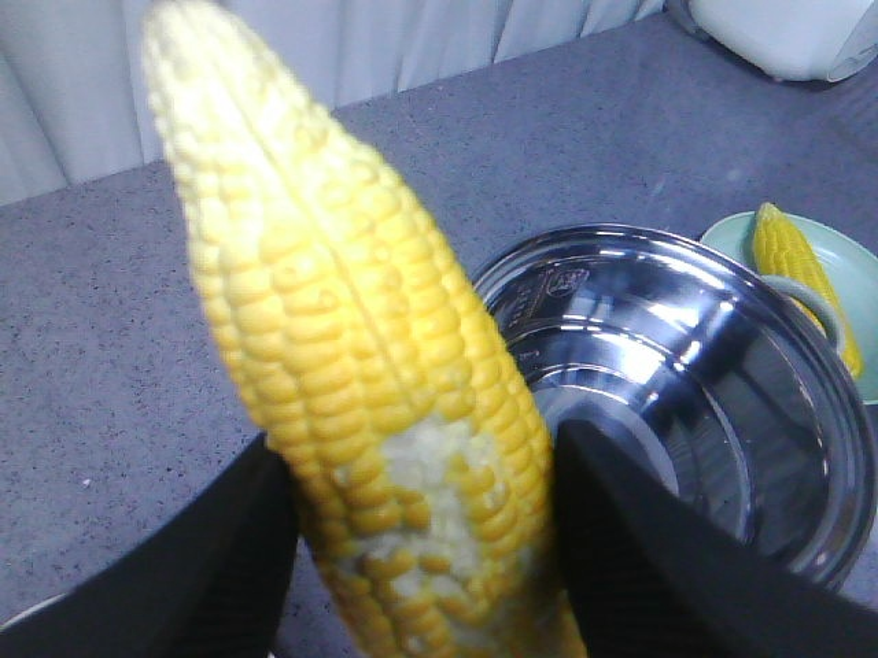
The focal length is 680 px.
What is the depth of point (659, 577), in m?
0.079
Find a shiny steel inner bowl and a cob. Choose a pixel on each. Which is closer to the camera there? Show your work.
Shiny steel inner bowl: pixel (638, 332), depth ≈ 46.2 cm
Cob: pixel (361, 346), depth ≈ 9.4 cm
Compare the depths: 9.4 < 46.2
Answer: cob
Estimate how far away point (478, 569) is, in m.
0.096
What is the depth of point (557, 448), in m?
0.110
